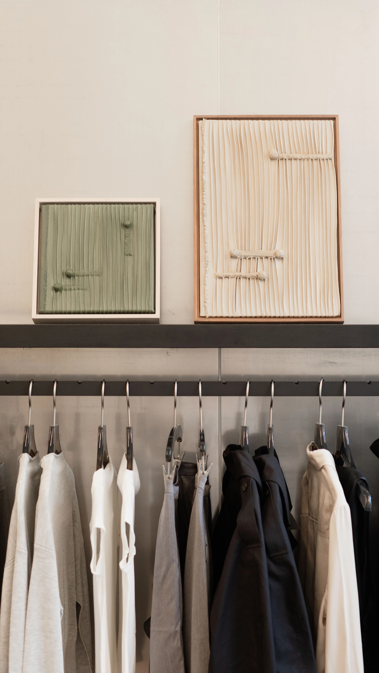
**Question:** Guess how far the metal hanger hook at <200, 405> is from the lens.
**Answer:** 91.8 centimetres

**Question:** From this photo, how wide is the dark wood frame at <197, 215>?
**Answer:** 29.9 centimetres

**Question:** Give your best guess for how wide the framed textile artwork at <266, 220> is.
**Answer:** 29.8 centimetres

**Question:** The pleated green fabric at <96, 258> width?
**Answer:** 23.5 centimetres

